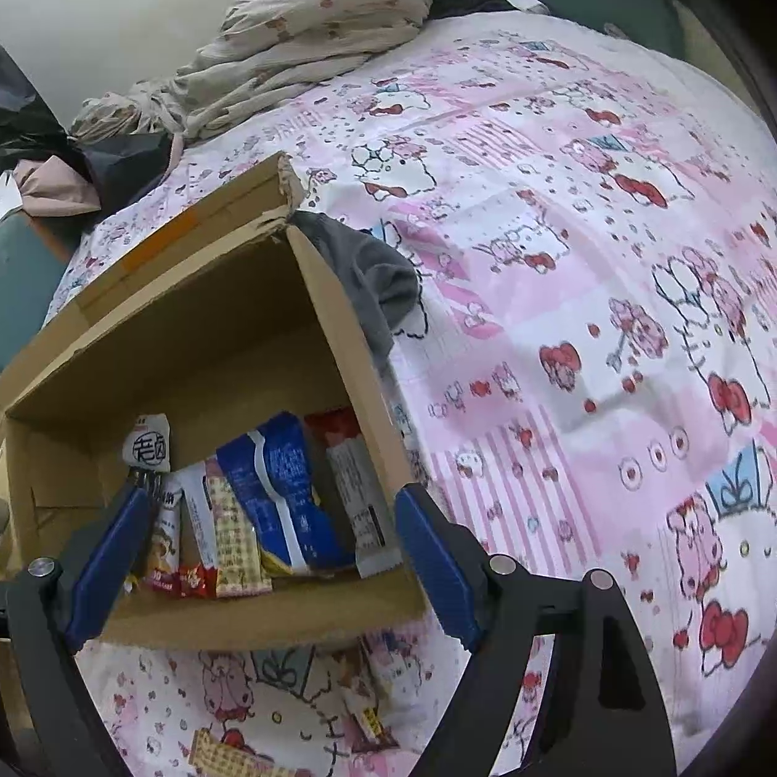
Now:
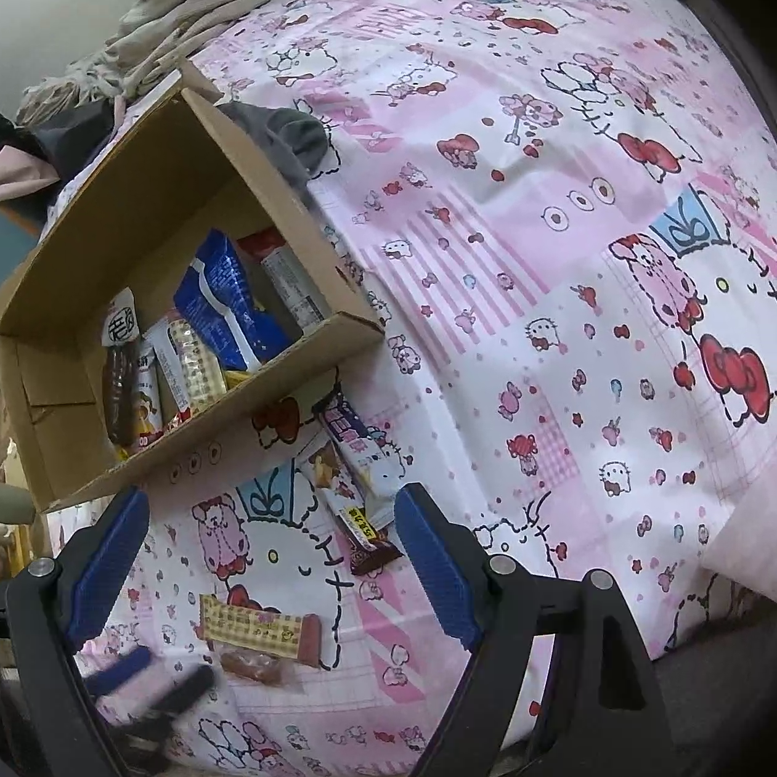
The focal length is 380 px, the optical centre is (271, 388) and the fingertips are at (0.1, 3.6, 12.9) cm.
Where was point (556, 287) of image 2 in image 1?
[608, 552]
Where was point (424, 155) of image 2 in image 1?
[523, 360]
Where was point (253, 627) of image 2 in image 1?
[246, 770]
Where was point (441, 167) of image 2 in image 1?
[536, 378]
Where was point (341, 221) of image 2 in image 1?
[416, 409]
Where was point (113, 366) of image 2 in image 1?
[132, 487]
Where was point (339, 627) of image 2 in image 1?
out of view
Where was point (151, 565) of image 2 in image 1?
[144, 683]
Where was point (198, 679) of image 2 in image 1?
out of view
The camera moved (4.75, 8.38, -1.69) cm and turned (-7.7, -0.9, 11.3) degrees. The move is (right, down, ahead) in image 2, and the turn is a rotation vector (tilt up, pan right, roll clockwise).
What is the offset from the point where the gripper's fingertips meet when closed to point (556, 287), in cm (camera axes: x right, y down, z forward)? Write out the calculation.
Same point in image 1: (608, 552)
Lens distortion: too large to triangulate
Depth by eye ≈ 15.2 cm
Right of the camera ≈ 14.9 cm
Down from the camera ≈ -5.3 cm
From the fingertips = (right, down, depth) - fingertips = (14.9, -5.3, 15.2) - (0.1, 3.6, 12.9) = (14.8, -8.9, 2.3) cm
Is that point where the fingertips would close? no
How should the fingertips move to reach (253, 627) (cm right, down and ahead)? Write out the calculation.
Same point in image 1: (246, 770)
Lens distortion: too large to triangulate
Depth by eye ≈ 21.1 cm
Right of the camera ≈ -1.2 cm
Down from the camera ≈ 15.5 cm
From the fingertips = (right, down, depth) - fingertips = (-1.2, 15.5, 21.1) - (0.1, 3.6, 12.9) = (-1.3, 11.9, 8.2) cm
Is that point where the fingertips would close? no
